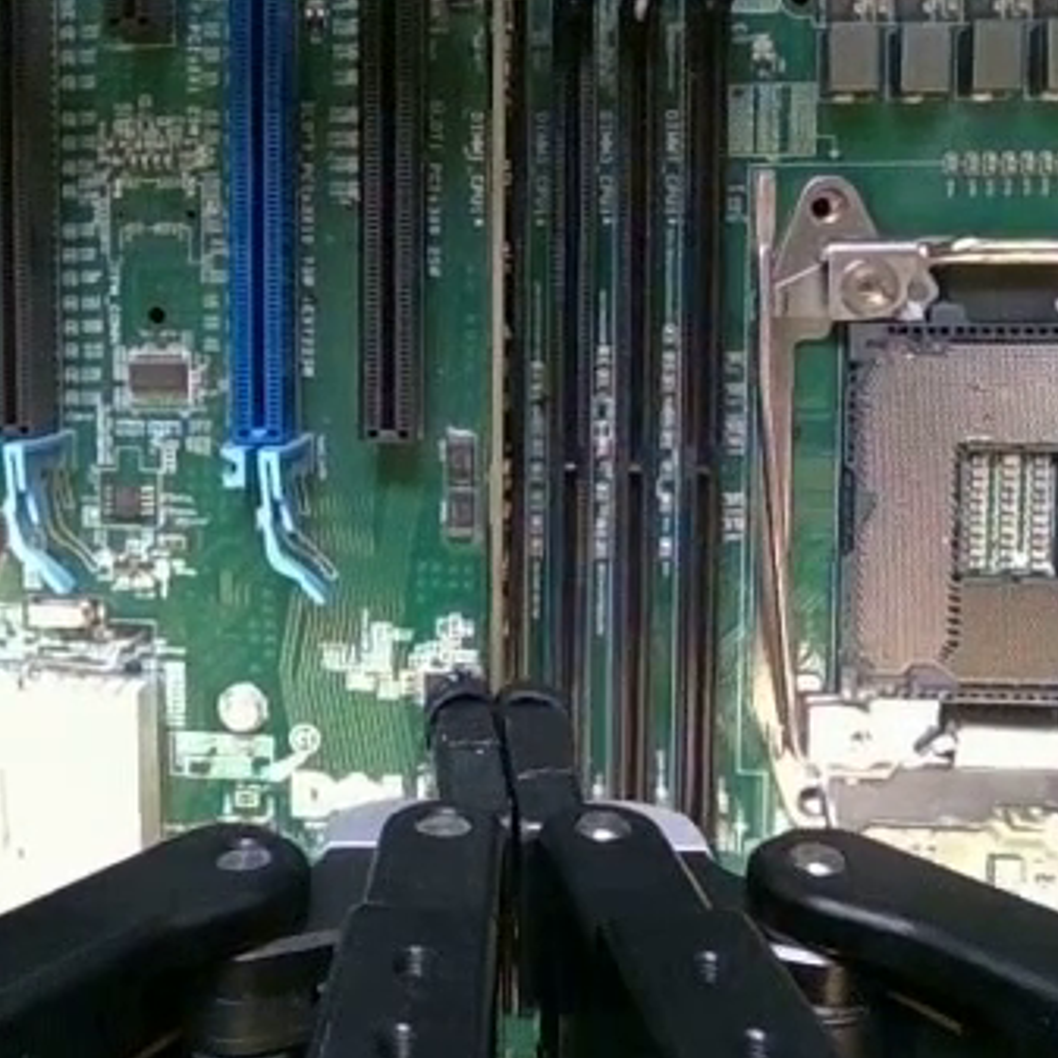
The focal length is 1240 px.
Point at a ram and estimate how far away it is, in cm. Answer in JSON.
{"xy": [503, 299], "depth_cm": 19.5}
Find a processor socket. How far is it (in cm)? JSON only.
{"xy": [1012, 519], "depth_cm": 19.0}
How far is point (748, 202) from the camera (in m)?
0.192
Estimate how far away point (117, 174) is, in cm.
20.5
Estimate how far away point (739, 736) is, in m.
0.196
